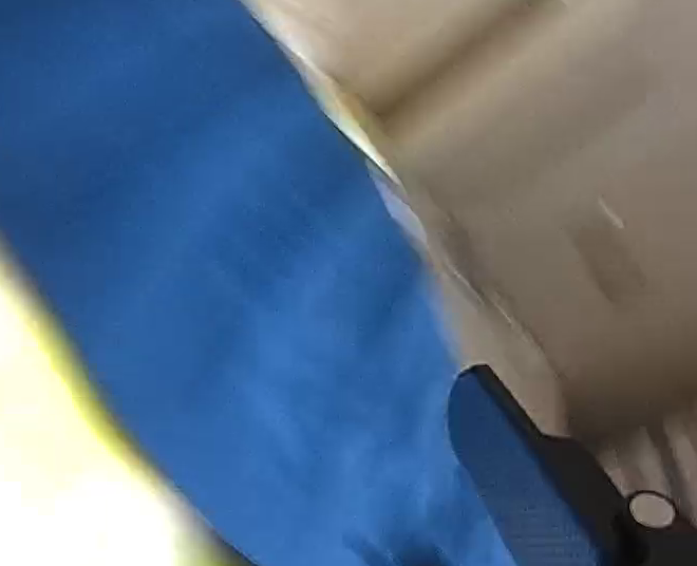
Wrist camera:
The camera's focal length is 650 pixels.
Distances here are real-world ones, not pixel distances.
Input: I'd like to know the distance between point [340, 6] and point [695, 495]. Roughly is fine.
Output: around 95 cm
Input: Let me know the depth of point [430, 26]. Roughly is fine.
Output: around 95 cm
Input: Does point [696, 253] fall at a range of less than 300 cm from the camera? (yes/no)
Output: yes
